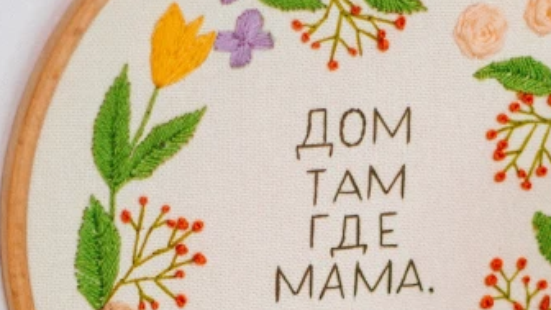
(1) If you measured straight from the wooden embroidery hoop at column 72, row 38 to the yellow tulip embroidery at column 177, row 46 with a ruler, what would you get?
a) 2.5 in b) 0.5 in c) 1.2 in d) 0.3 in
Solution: c)
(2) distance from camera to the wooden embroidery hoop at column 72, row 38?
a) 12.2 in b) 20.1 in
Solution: b)
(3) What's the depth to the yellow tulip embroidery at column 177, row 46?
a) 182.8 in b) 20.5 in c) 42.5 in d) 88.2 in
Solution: b)
